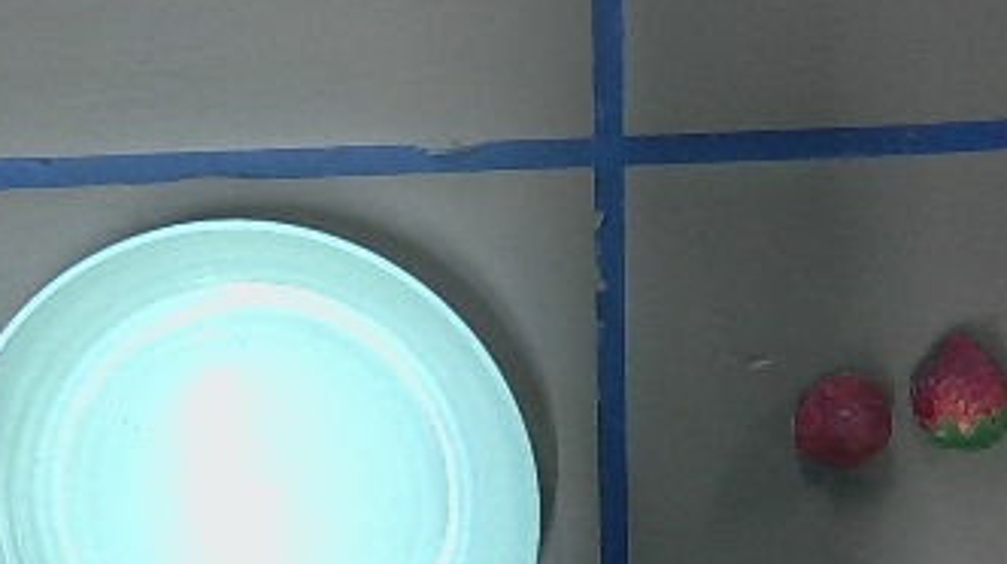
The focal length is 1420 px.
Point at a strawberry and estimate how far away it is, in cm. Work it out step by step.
Position in the image: (963, 392)
Edge pixels: (924, 362), (1002, 439)
Size in the image = √((1002 - 924)² + (439 - 362)²) = 110 px
Real size ≈ 3.5 cm
Depth = focal length · real size / size in the image = 1420 · 3.5 / 110 = 45.2 cm
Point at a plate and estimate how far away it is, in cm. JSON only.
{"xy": [247, 489], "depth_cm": 48.6}
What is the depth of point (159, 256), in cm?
46.0
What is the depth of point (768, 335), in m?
0.480
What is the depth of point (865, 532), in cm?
49.4
